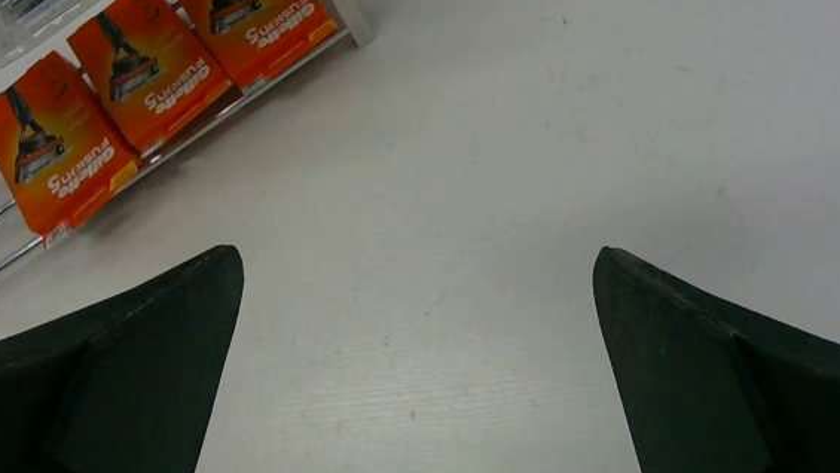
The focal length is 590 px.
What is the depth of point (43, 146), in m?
0.513
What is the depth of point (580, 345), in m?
0.380
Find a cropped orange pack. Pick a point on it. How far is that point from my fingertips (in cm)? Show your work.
Where the fingertips would meet: at (406, 250), depth: about 14.9 cm
Cropped orange pack: at (66, 159), depth: about 49.9 cm
Forward = object depth - fingertip depth = 49.9 - 14.9 = 35.0 cm
Right of the fingertips: about -30.0 cm
Down from the fingertips: about -3.3 cm
Straight-line distance = sqrt(forward^2 + right^2 + down^2) = sqrt(35.0^2 + (-30.0)^2 + (-3.3)^2) = 46.2 cm
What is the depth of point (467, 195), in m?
0.448
